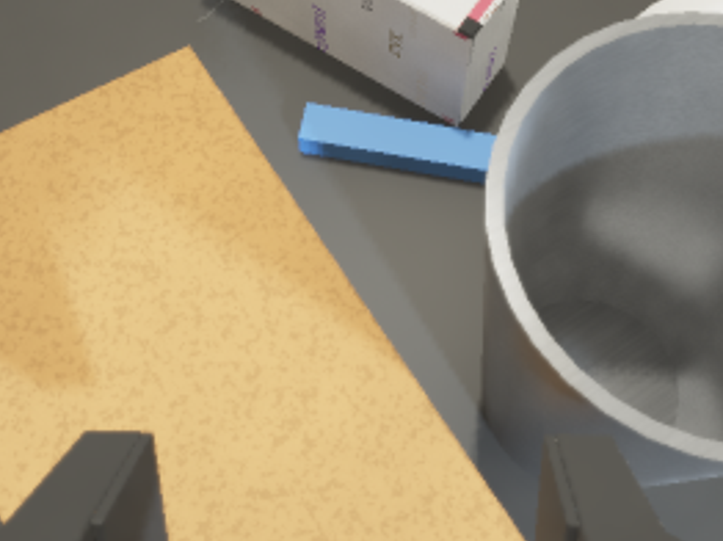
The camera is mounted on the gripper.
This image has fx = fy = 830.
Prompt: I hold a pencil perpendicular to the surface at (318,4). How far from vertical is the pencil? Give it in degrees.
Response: 90

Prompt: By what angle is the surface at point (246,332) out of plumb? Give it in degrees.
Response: 90

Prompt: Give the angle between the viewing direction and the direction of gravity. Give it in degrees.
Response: 24

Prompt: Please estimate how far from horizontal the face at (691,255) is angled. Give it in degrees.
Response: 83

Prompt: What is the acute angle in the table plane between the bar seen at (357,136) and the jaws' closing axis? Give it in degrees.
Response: 9

